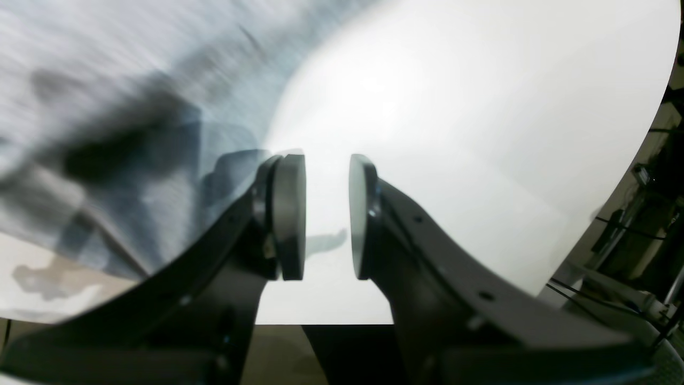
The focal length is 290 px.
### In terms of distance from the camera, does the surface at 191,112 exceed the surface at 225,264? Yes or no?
Yes

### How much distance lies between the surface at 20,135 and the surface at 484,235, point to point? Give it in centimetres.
29.5

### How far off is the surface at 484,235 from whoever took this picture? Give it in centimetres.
26.1

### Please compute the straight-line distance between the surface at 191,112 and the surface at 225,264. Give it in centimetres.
8.3

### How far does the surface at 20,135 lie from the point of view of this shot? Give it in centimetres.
10.3

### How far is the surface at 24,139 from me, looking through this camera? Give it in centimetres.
10.4

